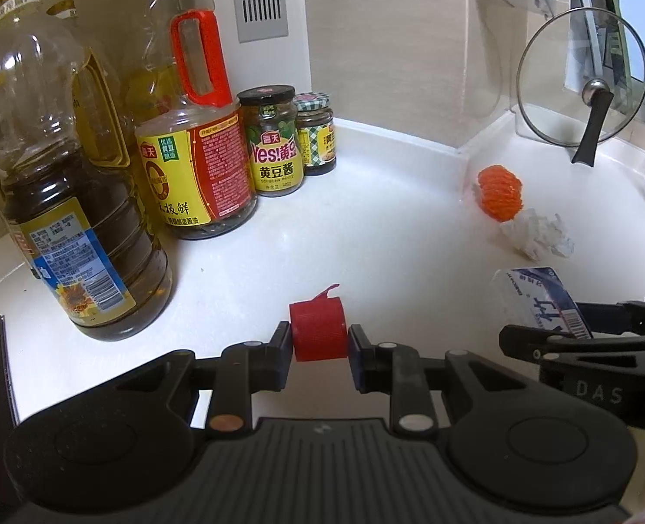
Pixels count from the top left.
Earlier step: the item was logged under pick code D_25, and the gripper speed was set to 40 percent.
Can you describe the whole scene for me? A black two-fingered gripper is closed around a small red object in the foreground. Large bottles and small jars stand at the left, while an orange ridged item, crumpled see-through plastic and a blue and white packet lie at the right. A clear round lid with a black handle is propped against the wall in the top right corner.
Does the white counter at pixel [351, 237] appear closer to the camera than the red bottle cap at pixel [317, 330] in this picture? no
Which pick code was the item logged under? D_25
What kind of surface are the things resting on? A white countertop
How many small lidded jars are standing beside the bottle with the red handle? There are two small lidded jars.
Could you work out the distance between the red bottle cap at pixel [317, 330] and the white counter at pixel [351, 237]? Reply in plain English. As the crow flies, the red bottle cap at pixel [317, 330] to the white counter at pixel [351, 237] is 17.7 cm.
